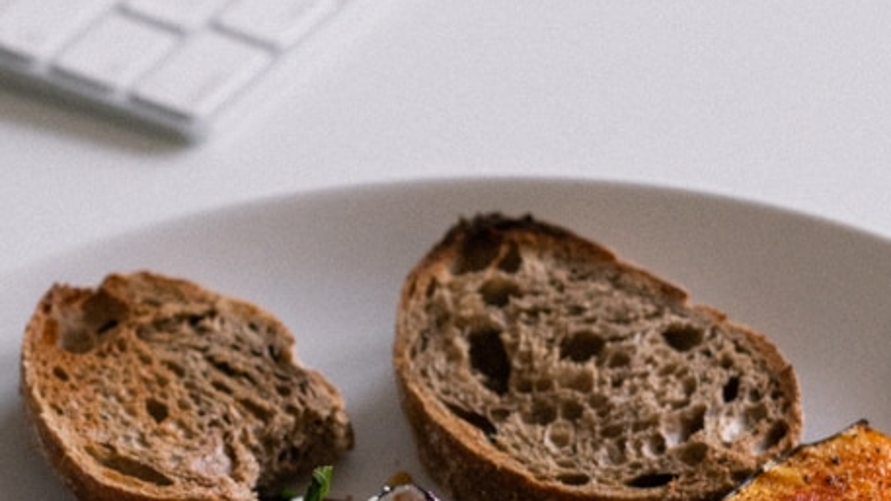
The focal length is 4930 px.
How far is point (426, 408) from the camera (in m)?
0.889
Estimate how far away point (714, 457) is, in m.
0.877
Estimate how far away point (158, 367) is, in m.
0.898
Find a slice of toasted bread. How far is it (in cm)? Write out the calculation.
Location: (581, 381)
Endpoints: (398, 312), (774, 453)
Apparent size = sqrt((774 - 398)^2 + (453 - 312)^2) = 402 px
True size: about 7.3 cm
Depth = focal length * true size / apparent size = 4930 * 7.3 / 402 = 89.5 cm
